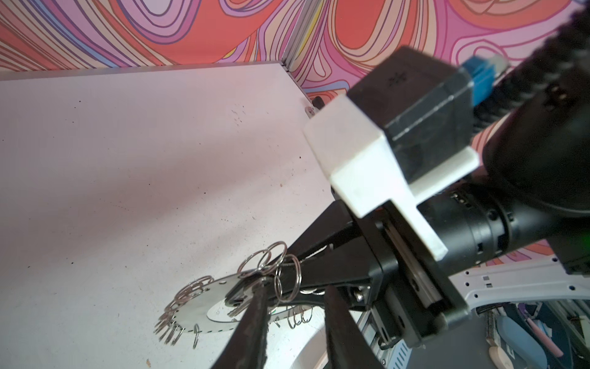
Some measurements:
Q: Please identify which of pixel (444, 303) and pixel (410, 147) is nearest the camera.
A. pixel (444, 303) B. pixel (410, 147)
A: B
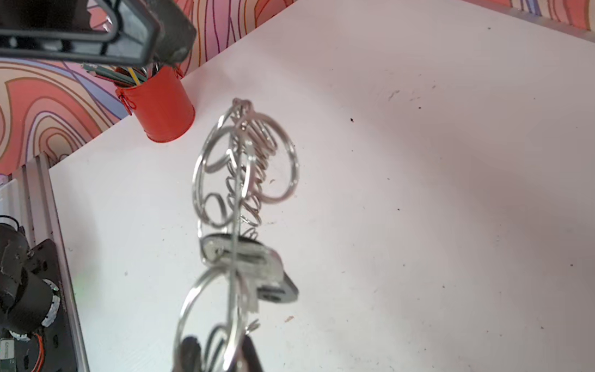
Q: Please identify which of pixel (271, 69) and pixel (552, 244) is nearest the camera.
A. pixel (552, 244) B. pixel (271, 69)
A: A
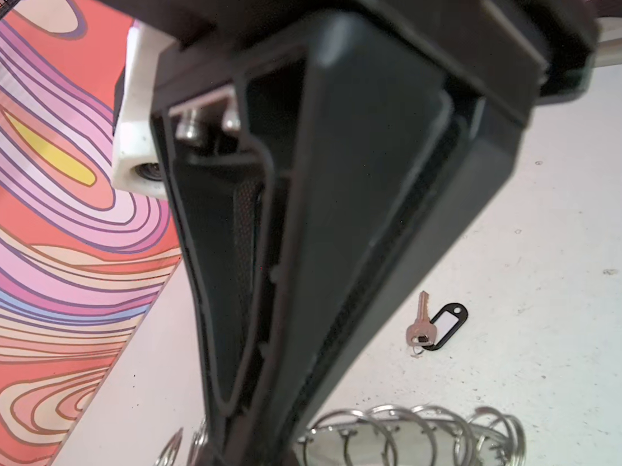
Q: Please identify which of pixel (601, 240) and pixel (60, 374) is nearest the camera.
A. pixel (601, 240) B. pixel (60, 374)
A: A
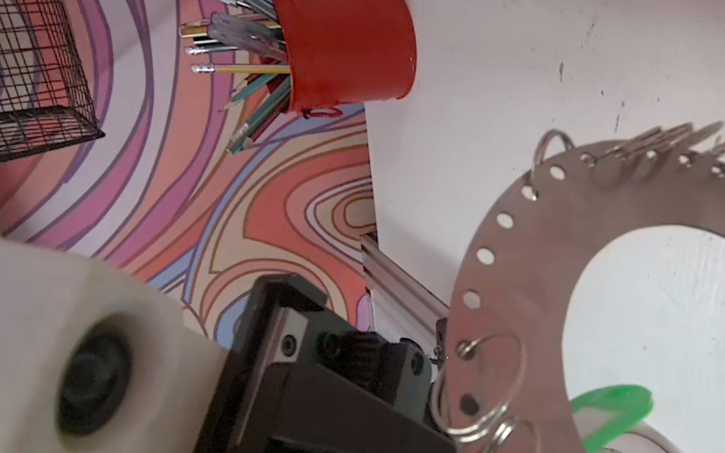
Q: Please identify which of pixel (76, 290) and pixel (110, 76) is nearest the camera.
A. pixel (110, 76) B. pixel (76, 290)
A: B
